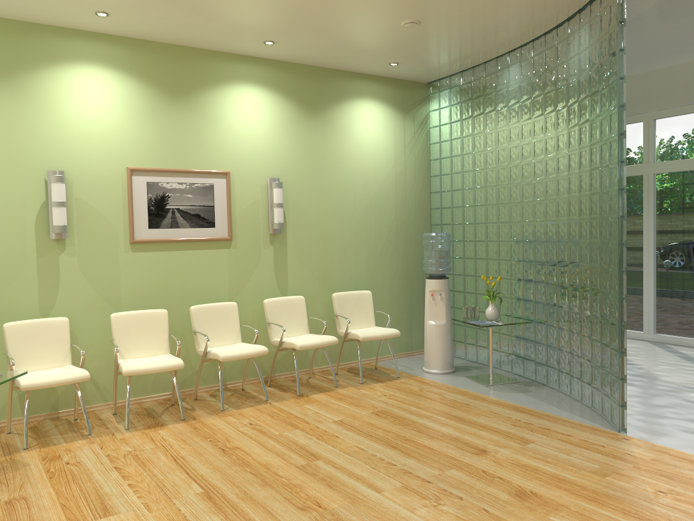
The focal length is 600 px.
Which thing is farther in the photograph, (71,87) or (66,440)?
(71,87)

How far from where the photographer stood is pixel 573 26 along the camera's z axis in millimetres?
5180

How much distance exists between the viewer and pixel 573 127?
206 inches

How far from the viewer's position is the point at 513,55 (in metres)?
6.15

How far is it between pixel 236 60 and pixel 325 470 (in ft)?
13.5

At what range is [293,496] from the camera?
11.5 feet

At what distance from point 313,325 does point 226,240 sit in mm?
1386

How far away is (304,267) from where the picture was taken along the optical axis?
6534 mm

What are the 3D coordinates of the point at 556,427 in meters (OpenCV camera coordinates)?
(1.61, 1.28, 4.62)

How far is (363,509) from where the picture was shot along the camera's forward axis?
3331mm

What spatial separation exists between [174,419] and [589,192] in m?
3.95

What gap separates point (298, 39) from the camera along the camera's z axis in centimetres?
562

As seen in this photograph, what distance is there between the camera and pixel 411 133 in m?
7.32

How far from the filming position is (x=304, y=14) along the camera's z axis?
4.99 m

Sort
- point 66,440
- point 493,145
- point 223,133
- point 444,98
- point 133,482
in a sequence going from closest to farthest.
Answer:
point 133,482 < point 66,440 < point 223,133 < point 493,145 < point 444,98

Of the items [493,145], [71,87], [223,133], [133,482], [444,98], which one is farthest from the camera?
[444,98]

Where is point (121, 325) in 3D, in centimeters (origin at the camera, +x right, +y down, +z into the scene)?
(-198, 57, 527)

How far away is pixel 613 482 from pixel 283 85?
15.6 ft

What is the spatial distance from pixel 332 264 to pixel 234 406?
6.64 feet

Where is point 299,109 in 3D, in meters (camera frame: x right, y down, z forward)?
(-0.51, -1.62, 6.44)

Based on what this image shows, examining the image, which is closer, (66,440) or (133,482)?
(133,482)

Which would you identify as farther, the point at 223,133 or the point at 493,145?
the point at 493,145

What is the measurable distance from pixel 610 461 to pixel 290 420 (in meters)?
2.42
